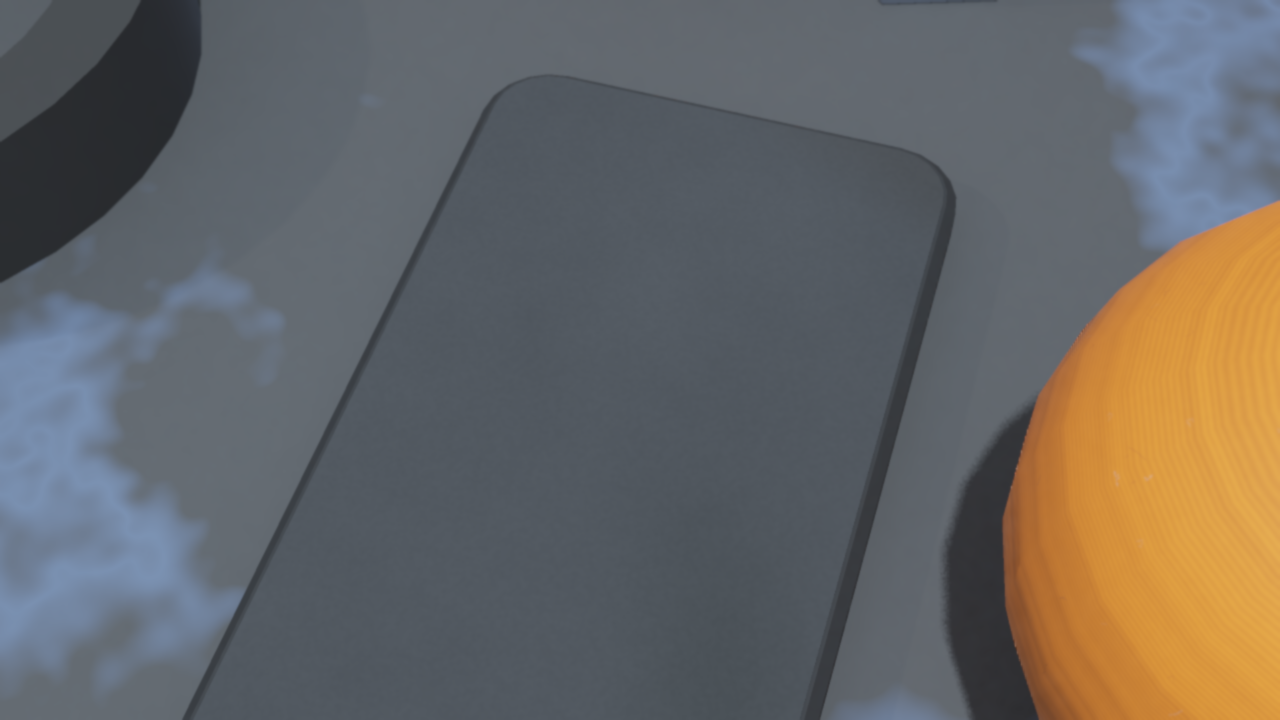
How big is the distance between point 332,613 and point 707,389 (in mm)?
56

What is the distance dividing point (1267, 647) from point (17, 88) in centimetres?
17.7

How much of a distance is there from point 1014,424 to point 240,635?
10.4 centimetres

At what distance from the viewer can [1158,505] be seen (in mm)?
150

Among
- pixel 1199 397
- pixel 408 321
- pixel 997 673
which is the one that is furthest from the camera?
pixel 408 321

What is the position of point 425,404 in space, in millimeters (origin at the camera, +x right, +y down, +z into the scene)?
(-28, 6, 220)

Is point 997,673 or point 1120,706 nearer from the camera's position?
point 1120,706

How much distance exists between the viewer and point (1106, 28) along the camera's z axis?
0.267m

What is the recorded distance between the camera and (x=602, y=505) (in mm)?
211

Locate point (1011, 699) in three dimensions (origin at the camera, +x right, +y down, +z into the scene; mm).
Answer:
(45, 41, 204)

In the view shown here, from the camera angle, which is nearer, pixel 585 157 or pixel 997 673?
pixel 997 673

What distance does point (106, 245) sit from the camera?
0.247 metres

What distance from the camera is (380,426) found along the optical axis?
0.716ft

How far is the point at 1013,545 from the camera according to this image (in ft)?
0.568

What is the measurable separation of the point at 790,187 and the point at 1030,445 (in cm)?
7.6

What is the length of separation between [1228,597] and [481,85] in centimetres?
15.4

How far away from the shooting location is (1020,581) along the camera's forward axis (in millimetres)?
169

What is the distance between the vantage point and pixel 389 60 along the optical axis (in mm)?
267

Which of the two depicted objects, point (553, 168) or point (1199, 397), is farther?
point (553, 168)

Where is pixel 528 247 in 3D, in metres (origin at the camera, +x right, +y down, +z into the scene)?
(-0.016, -0.016, 0.234)

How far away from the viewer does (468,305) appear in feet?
0.751

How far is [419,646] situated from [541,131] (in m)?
0.083

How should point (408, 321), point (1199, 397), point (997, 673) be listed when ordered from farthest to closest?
point (408, 321) > point (997, 673) > point (1199, 397)
